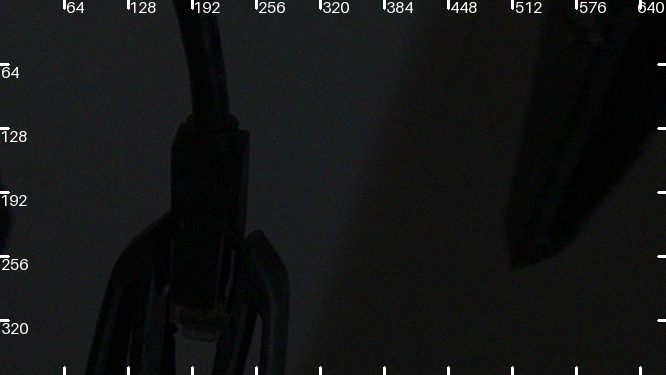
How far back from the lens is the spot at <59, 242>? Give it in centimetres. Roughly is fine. The depth is 49 cm.
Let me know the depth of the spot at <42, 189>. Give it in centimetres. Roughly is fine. The camera is 48 cm from the spot at <42, 189>.
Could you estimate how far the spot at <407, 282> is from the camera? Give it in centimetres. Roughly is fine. Somewhere near 43 cm.
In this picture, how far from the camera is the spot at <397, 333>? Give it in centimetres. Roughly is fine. 44 cm or so.
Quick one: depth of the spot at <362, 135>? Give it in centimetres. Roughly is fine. 41 cm from the camera.
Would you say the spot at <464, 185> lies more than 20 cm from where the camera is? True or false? True
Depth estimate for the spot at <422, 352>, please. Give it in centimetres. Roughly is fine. That's 44 cm.
